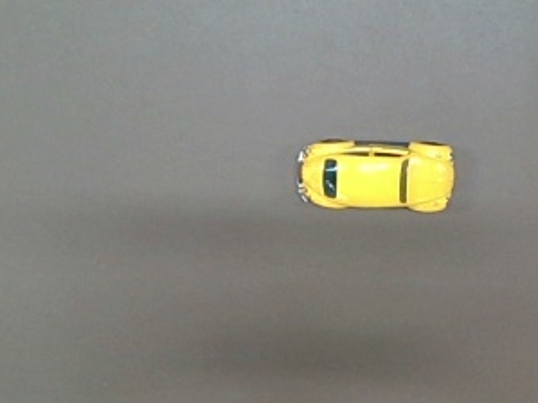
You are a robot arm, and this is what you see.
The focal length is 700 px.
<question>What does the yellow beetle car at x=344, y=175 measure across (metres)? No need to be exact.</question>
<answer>0.05 m</answer>
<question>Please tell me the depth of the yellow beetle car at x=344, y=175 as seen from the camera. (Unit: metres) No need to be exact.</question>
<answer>0.47 m</answer>
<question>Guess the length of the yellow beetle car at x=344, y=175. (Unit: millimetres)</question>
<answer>107 mm</answer>
